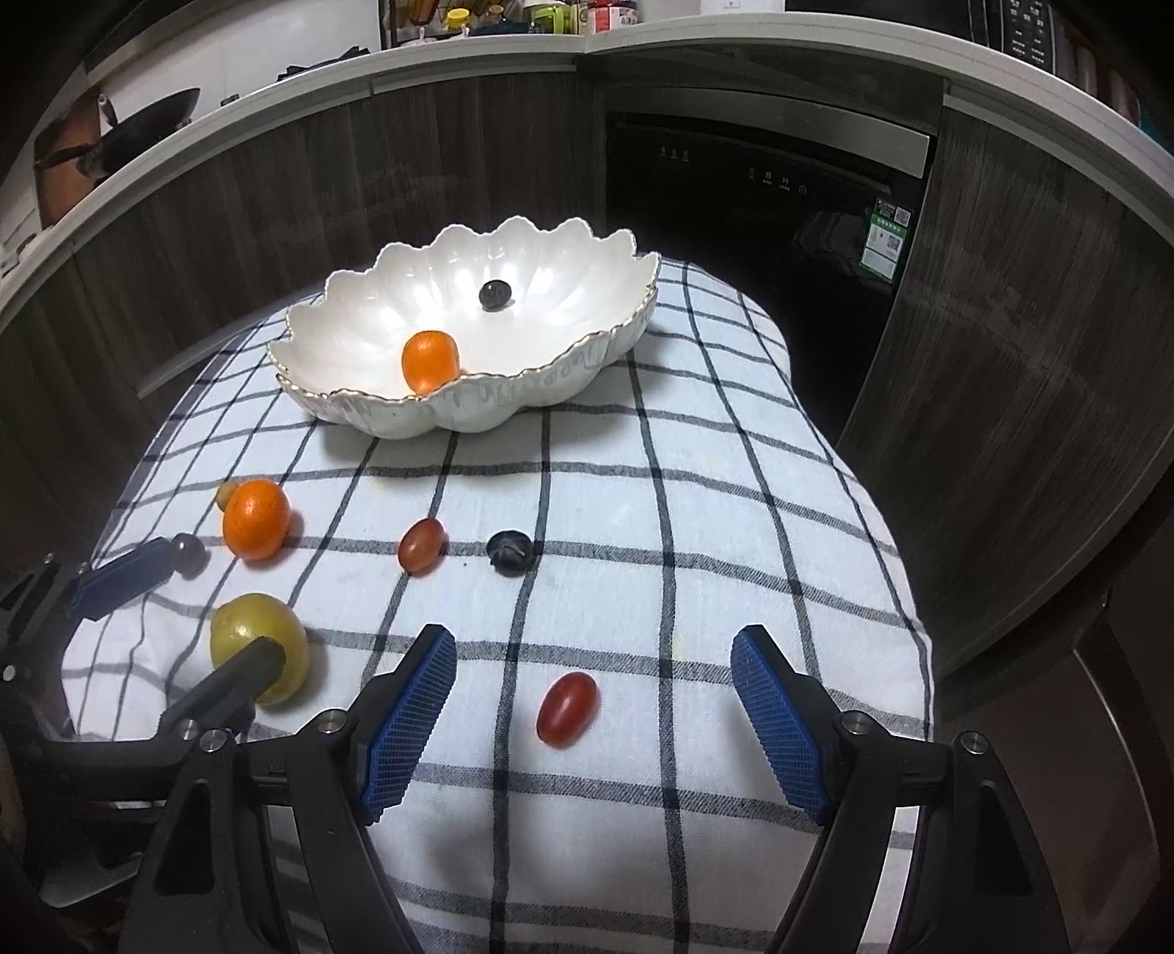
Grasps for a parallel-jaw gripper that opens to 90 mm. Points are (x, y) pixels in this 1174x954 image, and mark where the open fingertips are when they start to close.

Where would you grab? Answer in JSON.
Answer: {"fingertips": [[522, 686], [616, 735]]}

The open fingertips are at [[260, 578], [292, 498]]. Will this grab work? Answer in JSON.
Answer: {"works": true}

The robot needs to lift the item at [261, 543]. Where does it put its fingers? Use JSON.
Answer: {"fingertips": [[230, 576], [307, 496]]}

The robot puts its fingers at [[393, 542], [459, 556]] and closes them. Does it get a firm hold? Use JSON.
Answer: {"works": true}

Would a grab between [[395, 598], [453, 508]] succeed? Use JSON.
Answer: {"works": true}

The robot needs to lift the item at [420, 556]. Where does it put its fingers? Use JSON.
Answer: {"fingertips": [[393, 541], [458, 561]]}

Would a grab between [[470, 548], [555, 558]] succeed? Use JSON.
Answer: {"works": true}

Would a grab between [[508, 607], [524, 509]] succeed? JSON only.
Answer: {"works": true}

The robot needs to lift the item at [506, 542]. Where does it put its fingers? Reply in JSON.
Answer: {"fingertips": [[511, 590], [513, 521]]}

